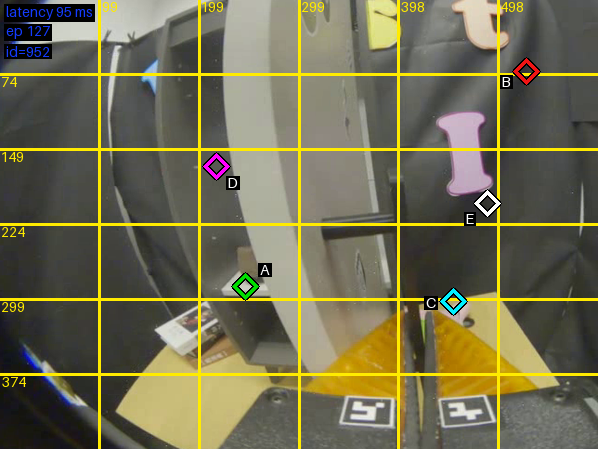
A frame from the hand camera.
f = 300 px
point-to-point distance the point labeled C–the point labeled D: 91.7 cm
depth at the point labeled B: 69.9 cm
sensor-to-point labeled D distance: 70.4 cm
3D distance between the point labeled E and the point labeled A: 87.3 cm
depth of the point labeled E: 91.5 cm
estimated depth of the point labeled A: 63.0 cm
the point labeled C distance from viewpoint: 94.2 cm
